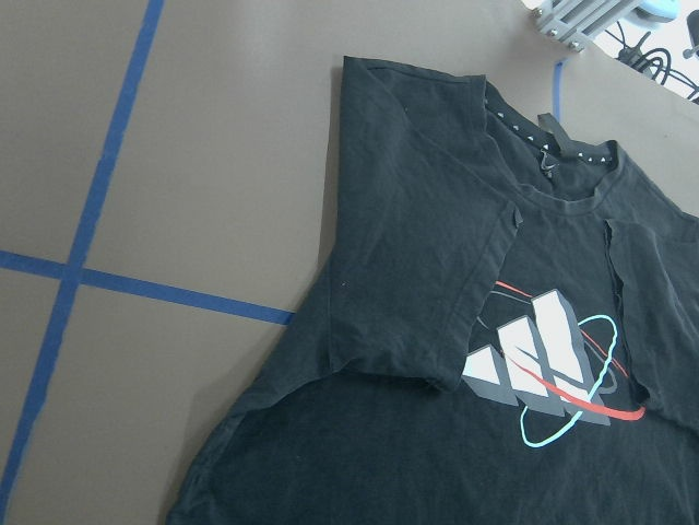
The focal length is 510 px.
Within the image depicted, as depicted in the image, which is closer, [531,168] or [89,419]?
[89,419]

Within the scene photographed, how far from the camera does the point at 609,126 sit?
1.915 ft

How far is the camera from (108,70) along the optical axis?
0.344 meters

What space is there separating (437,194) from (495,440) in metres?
0.206

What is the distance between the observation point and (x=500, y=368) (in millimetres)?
420

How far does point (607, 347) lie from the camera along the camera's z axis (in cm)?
48.3

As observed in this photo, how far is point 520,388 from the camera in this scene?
0.422 meters

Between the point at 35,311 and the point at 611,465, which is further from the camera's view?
the point at 611,465

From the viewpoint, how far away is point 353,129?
1.349 feet

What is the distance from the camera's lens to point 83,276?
30.6 cm

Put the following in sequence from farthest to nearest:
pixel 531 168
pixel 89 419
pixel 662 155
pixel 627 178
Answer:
pixel 662 155, pixel 627 178, pixel 531 168, pixel 89 419

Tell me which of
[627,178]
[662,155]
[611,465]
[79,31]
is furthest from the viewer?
[662,155]

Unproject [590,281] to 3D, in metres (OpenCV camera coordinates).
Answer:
(0.235, 0.016, 0.497)

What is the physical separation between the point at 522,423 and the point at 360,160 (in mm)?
250

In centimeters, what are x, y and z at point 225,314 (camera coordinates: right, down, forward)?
(-8.3, 3.3, 33.9)

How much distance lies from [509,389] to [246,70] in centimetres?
33.0

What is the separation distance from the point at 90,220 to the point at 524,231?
363 millimetres

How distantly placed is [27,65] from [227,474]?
0.287m

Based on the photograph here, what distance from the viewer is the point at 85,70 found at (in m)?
0.338

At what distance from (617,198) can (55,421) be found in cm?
55.2

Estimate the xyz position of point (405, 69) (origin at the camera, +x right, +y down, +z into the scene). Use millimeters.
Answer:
(50, -178, 461)

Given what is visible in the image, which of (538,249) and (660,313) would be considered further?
(660,313)

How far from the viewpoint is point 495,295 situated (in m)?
0.440
